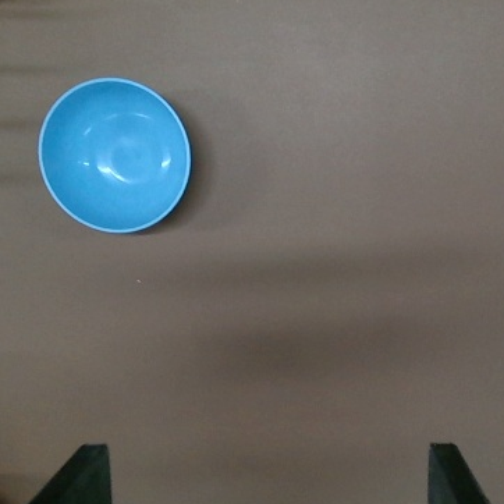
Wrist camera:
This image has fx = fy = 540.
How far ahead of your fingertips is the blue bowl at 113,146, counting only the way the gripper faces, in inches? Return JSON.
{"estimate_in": 14.1}
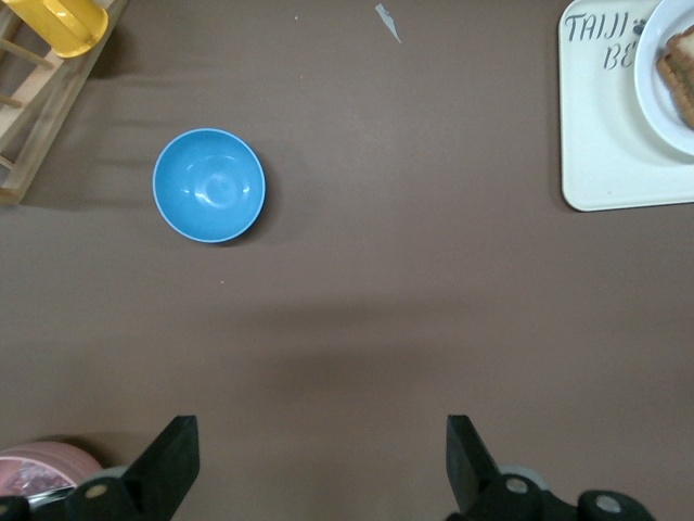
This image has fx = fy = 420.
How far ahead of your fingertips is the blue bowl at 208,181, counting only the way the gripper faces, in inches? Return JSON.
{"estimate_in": 15.3}
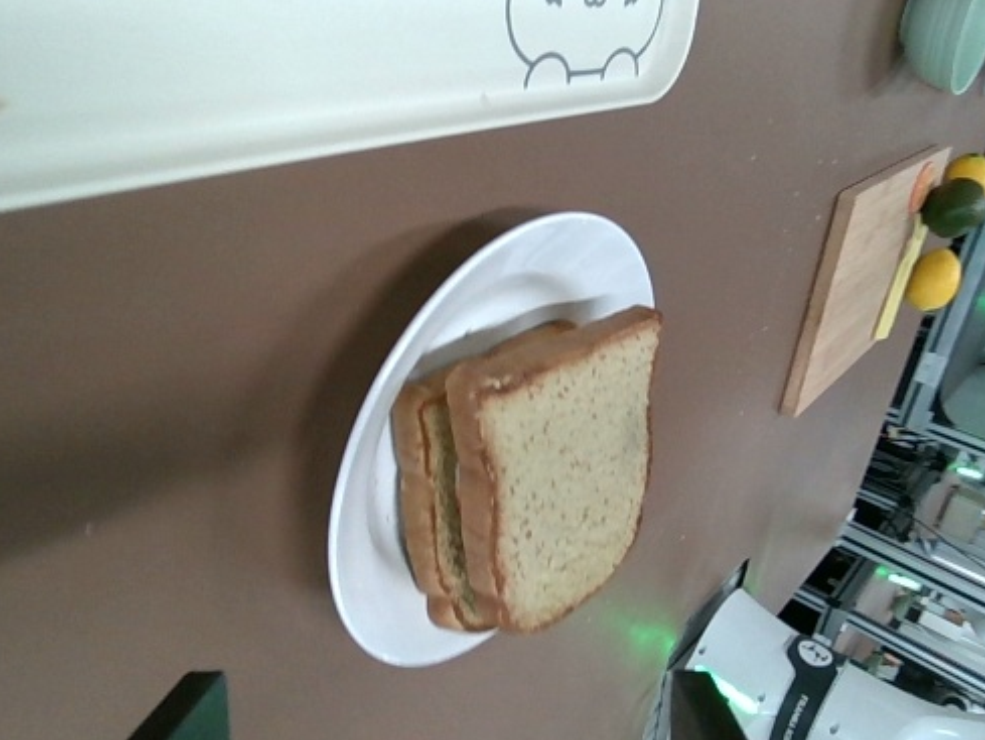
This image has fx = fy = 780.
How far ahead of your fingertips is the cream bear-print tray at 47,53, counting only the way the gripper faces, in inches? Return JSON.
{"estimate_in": 1.4}
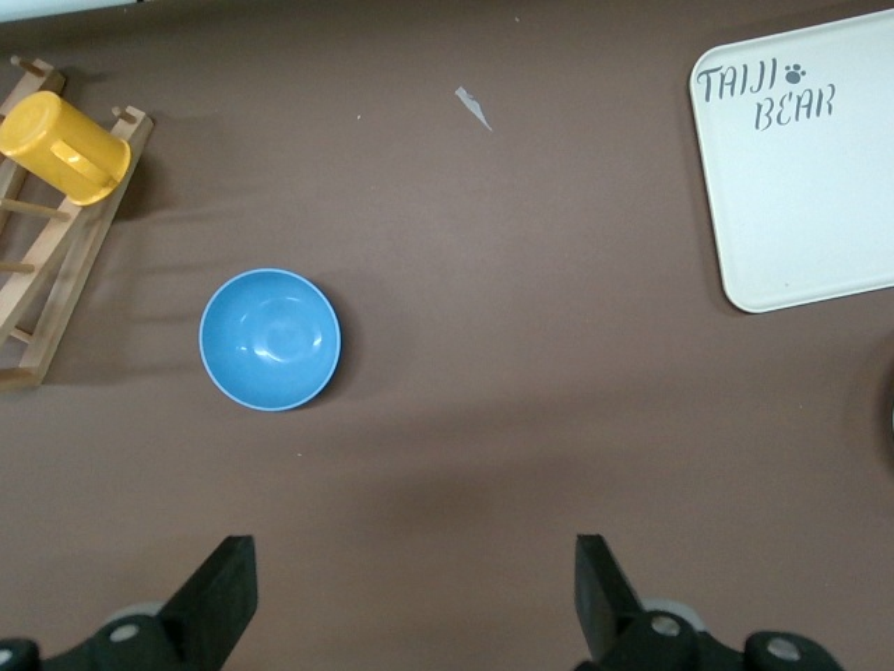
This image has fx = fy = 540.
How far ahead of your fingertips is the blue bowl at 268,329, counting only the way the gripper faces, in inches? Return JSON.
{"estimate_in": 15.3}
